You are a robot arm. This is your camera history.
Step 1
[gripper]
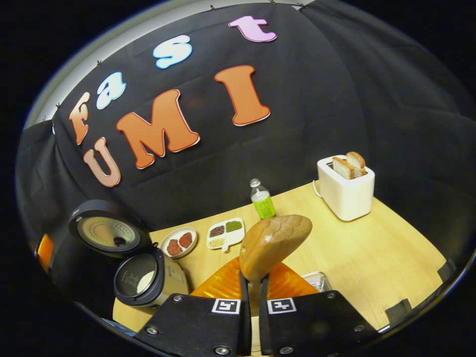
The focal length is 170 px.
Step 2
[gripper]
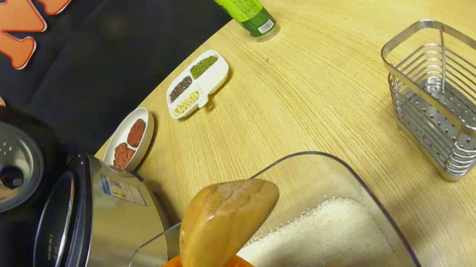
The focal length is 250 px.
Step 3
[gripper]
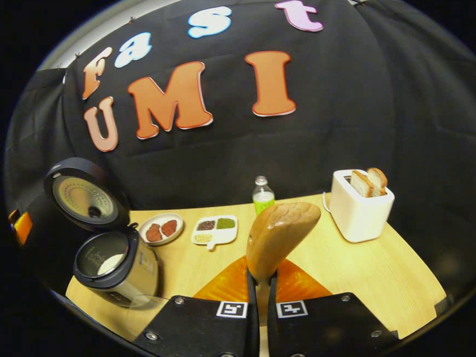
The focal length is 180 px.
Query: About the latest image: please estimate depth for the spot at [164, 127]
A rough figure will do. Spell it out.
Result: Sixty-four centimetres.
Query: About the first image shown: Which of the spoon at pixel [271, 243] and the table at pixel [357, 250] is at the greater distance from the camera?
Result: The table.
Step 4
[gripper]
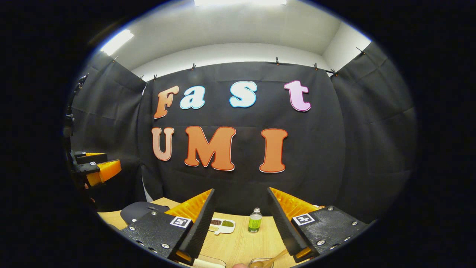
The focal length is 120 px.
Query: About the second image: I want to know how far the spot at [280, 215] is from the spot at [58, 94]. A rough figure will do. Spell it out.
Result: Seventy centimetres.
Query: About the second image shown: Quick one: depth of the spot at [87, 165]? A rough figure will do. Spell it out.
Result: Twenty-three centimetres.
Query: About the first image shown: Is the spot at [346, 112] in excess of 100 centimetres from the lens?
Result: No.
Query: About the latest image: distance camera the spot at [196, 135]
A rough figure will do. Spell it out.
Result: Seventy-four centimetres.
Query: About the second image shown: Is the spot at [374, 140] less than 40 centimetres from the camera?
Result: Yes.
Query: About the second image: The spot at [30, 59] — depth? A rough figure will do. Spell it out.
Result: Forty-four centimetres.
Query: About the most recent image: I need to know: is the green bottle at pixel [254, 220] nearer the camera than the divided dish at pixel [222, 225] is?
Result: Yes.
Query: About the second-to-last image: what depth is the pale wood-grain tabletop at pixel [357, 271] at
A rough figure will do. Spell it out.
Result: Twenty-eight centimetres.
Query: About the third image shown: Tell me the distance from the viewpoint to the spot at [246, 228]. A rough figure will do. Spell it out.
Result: Fifty-six centimetres.
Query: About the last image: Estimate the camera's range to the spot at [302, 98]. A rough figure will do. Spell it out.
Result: Seventy centimetres.
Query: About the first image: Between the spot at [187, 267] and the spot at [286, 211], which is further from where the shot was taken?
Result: The spot at [286, 211].
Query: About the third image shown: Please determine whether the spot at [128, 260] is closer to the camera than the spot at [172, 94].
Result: Yes.
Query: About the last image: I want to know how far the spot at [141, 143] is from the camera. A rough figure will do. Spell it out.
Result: Seventy-seven centimetres.
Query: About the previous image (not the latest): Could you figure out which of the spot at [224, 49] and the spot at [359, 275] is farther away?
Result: The spot at [224, 49].
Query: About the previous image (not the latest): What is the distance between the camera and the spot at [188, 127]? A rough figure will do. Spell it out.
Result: Sixty-three centimetres.
